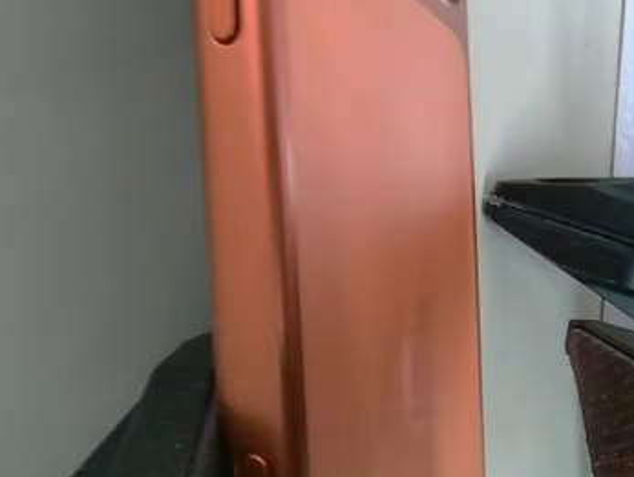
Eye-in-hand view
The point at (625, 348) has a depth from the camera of 8 cm.
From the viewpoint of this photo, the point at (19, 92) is 9 cm away.
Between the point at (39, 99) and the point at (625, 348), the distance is 8 cm.
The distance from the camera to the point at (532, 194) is 15 cm.
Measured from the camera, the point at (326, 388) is 8 cm away.
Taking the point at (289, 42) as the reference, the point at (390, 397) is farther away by 2 cm.
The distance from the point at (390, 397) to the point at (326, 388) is 2 cm.
